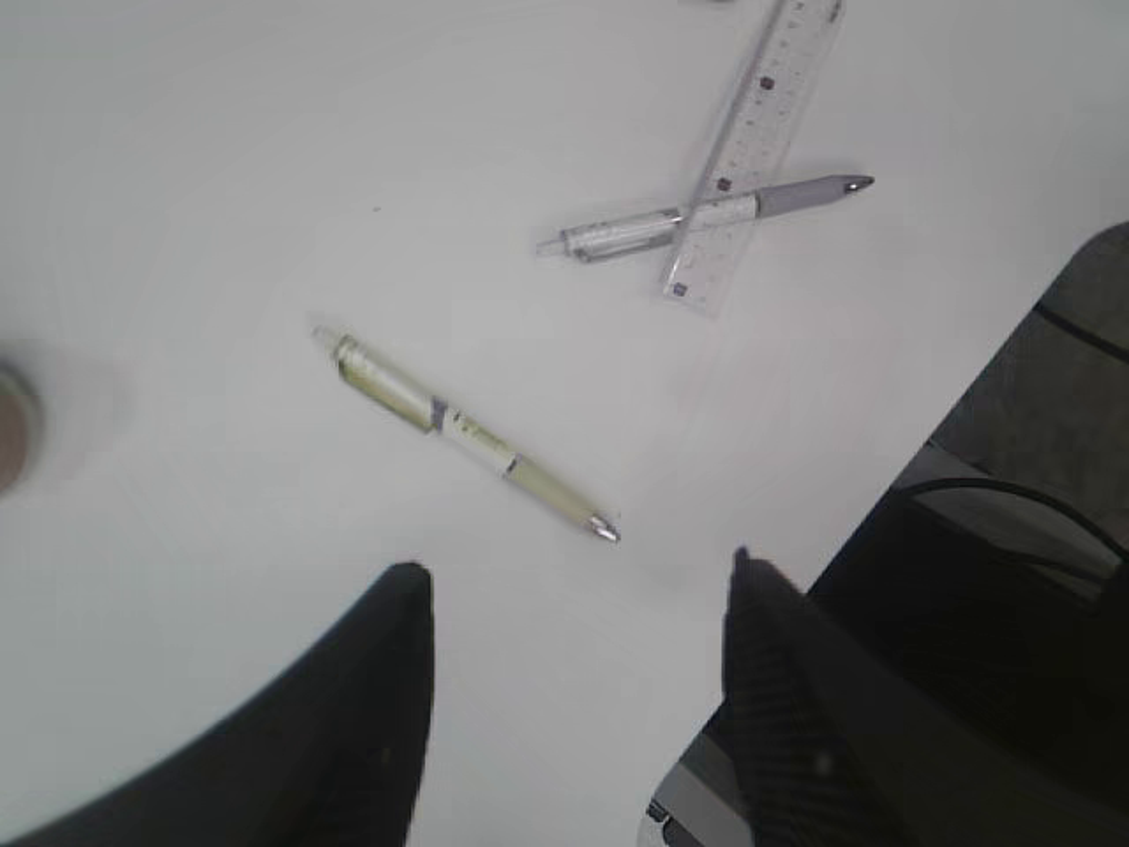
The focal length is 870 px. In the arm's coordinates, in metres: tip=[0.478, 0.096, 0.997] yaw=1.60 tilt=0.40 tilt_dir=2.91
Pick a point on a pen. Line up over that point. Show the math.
Pen: pixel (362, 366)
Where the gripper would land: (511, 482)
Offset right in the picture: about -0.060 m
Offset up in the picture: about 0.046 m
Picture right, in the arm's axes = (cos(yaw), sin(yaw)) = (cos(1.60), sin(1.60)) = (-0.029, 1.000)
Picture up, in the arm's axes = (-sin(yaw), cos(yaw)) = (-1.000, -0.029)
Move = offset right * picture right + offset up * picture up = -0.060 * (-0.029, 1.000) + 0.046 * (-1.000, -0.029) = (-0.044, -0.061) m
Target = tip + move = (0.478, 0.096) + (-0.044, -0.061) = (0.434, 0.035) m
Length of the move = sqrt((-0.044)^2 + (-0.061)^2) = 0.075 m
Lined up to begin with (within 0.02 m)? 0.075 >= 0.02, so no
